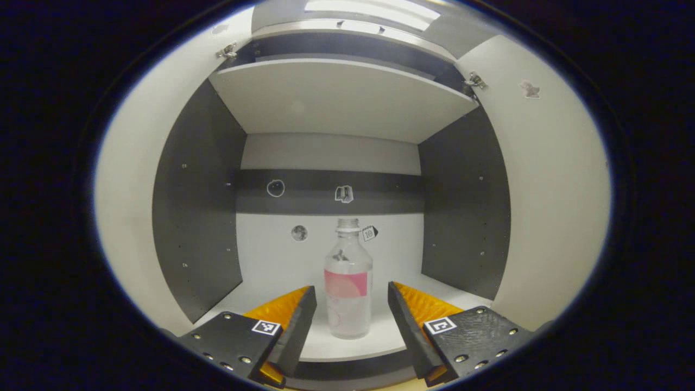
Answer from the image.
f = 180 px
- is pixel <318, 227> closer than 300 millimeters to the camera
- no
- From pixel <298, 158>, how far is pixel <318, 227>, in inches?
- 7.8 inches
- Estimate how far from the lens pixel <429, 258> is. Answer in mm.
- 423 millimeters
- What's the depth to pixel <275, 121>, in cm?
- 35.9 centimeters
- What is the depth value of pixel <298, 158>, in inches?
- 16.0 inches
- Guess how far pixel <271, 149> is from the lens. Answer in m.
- 0.392 meters
